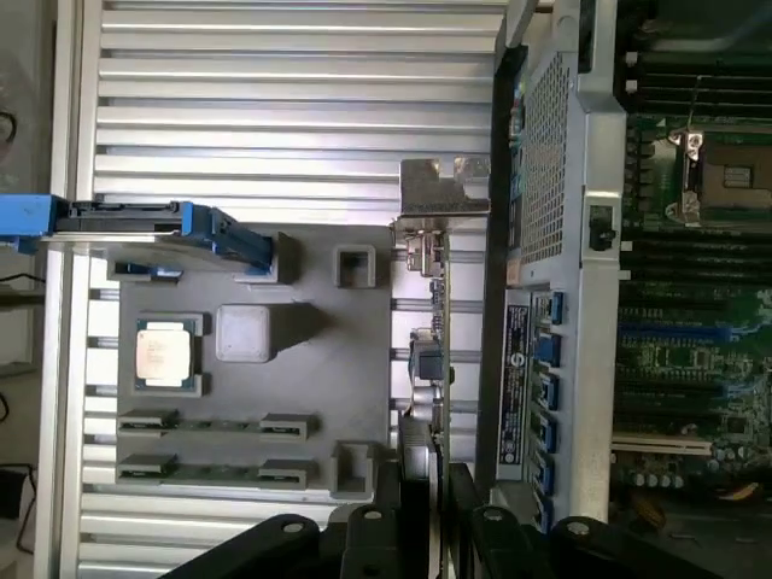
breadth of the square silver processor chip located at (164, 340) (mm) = 43
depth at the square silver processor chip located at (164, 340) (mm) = 361
